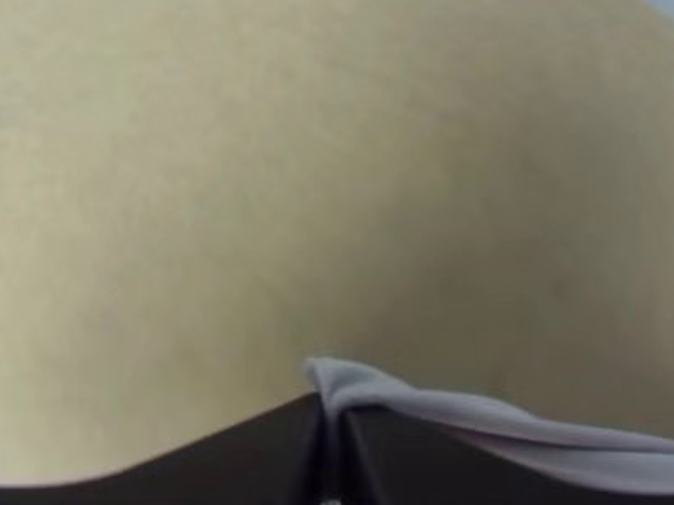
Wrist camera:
| range to point (178, 229) | 149 mm |
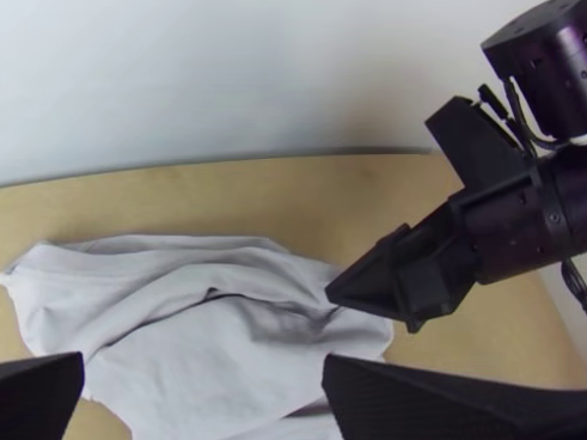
| range to point (446, 136) | 222 mm |
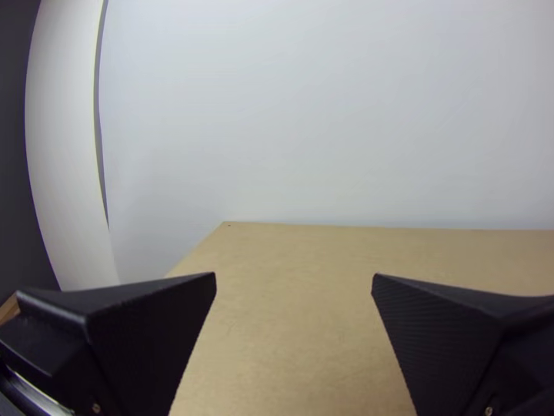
| range to point (196, 72) | 527 mm |
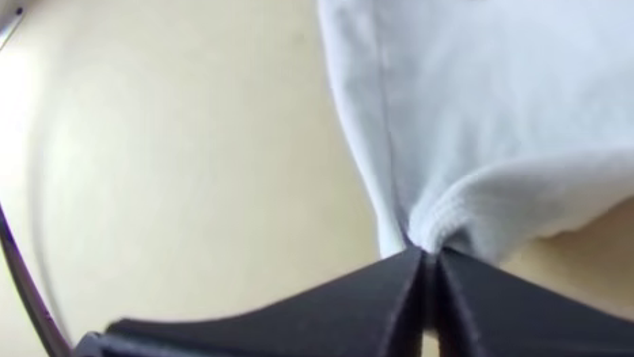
| range to point (587, 101) | 188 mm |
